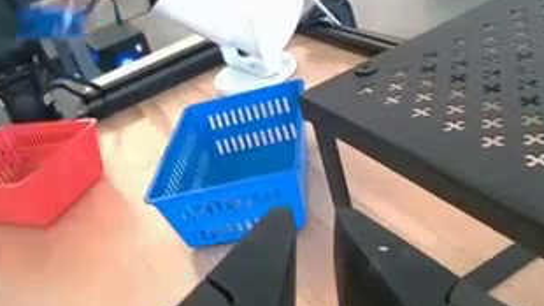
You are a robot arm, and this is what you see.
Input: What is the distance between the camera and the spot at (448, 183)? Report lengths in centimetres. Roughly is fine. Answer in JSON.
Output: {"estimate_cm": 16}
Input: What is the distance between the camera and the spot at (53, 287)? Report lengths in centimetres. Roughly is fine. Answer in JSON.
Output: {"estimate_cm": 44}
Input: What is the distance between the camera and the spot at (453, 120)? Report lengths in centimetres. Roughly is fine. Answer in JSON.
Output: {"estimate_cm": 18}
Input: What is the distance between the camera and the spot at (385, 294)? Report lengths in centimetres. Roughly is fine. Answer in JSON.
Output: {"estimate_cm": 8}
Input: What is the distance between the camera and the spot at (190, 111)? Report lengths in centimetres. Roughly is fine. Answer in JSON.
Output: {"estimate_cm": 51}
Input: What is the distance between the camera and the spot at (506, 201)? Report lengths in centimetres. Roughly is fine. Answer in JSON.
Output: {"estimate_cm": 14}
